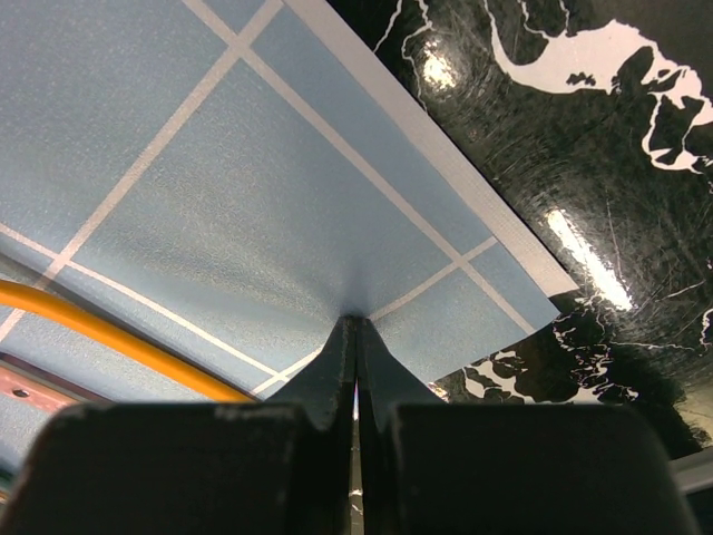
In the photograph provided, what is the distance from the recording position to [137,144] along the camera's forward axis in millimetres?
104

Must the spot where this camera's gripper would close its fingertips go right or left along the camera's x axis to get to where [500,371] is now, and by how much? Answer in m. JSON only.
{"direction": "right", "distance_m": 0.057}

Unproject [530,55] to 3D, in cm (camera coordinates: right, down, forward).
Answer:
(3.7, -4.8, 9.5)

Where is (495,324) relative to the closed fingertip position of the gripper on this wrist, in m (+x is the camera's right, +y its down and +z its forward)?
(0.049, -0.001, 0.004)

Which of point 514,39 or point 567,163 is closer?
point 514,39

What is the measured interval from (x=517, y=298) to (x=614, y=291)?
0.109 feet

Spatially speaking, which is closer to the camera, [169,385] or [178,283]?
[178,283]

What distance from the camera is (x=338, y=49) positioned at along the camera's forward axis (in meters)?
0.092

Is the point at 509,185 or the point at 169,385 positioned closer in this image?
the point at 509,185

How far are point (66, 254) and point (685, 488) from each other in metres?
0.332

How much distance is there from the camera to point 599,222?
0.126 meters

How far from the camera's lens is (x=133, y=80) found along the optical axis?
0.309ft

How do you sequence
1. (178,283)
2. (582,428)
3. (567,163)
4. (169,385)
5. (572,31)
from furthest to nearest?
(169,385), (178,283), (567,163), (572,31), (582,428)

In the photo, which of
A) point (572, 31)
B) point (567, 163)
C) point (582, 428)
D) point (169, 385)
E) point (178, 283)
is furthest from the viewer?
point (169, 385)

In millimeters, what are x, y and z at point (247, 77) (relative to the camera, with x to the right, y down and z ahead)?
(-25, -43, 95)

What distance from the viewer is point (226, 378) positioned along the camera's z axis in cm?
16.7

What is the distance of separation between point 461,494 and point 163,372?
148 mm

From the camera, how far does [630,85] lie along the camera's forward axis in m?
0.100

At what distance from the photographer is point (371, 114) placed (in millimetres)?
102

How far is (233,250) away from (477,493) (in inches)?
4.25

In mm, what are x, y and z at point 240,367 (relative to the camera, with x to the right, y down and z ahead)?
(-45, 35, 163)

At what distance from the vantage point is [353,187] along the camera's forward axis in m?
0.114

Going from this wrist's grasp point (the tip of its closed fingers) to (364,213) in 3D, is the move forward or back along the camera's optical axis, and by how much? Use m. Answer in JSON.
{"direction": "back", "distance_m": 0.030}

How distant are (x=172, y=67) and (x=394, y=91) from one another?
49 mm

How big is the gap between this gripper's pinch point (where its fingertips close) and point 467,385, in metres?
0.060

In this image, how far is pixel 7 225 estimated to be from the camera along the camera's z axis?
4.65 inches

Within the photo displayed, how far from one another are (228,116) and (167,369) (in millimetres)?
96
